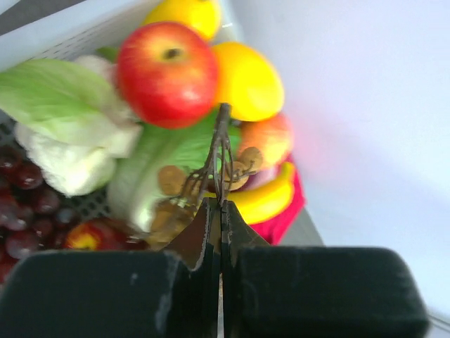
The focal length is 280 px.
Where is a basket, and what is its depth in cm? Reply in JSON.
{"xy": [91, 24], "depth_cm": 18.5}
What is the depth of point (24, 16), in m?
0.24
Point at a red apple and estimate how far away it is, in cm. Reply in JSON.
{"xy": [167, 68], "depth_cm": 18.4}
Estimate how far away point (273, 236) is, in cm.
52.5
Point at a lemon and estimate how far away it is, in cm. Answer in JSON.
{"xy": [200, 14], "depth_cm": 23.5}
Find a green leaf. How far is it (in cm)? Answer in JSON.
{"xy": [58, 98], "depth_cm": 16.5}
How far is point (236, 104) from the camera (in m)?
0.26
